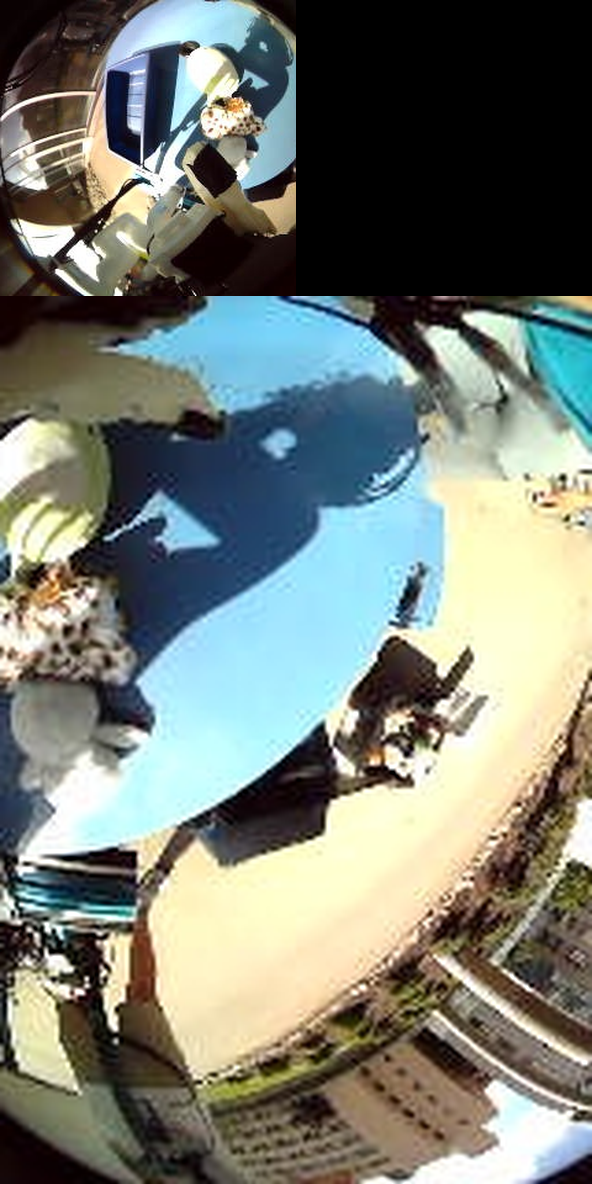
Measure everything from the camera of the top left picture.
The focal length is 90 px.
(1) Which has the larger depth value, the spotted toy at (229, 118) or pixel (121, 80)?
Solution: pixel (121, 80)
(2) which of pixel (141, 196) and the blue container at (127, 110) does the camera see from farther away
Solution: pixel (141, 196)
(3) Which is at a greater distance from the camera, pixel (144, 139) or pixel (172, 172)?
Solution: pixel (172, 172)
